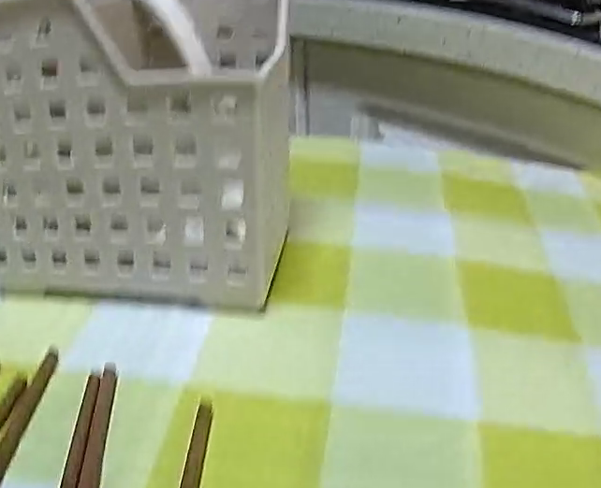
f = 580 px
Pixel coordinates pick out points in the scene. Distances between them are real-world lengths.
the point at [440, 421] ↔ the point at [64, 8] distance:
20.4 centimetres
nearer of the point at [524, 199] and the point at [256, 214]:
The point at [256, 214]
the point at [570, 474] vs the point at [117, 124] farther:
The point at [117, 124]
